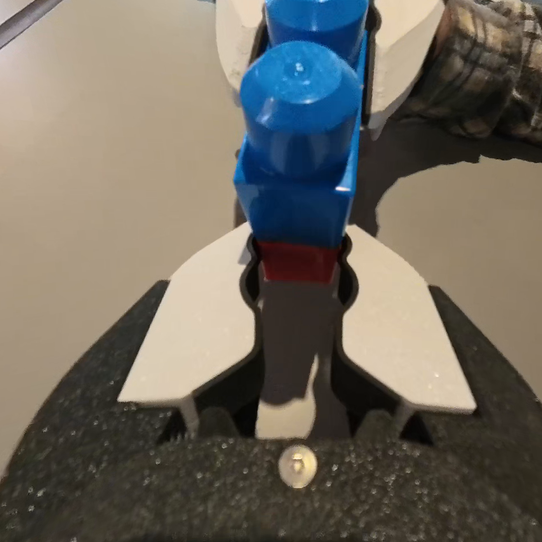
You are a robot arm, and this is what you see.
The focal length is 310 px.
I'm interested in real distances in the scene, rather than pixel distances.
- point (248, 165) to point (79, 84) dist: 11.6 in
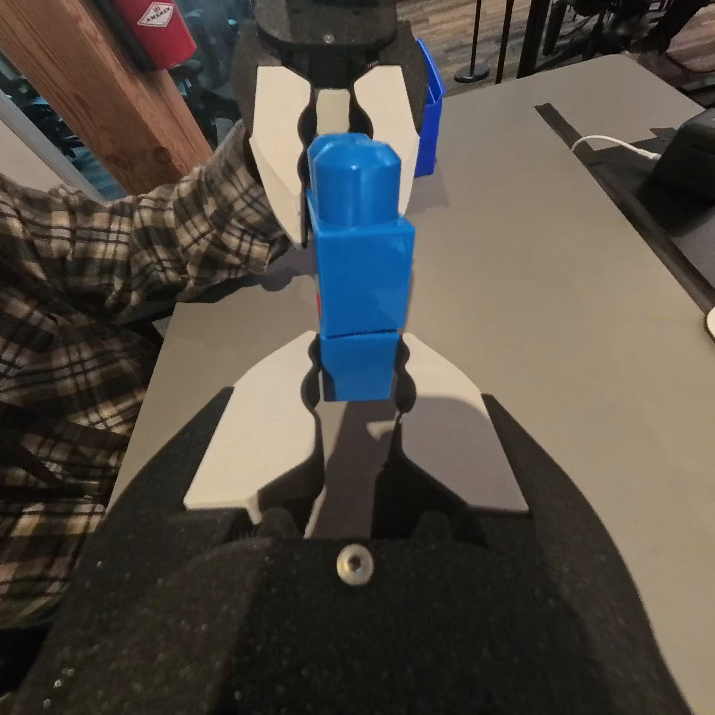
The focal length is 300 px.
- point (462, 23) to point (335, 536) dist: 165.1 in
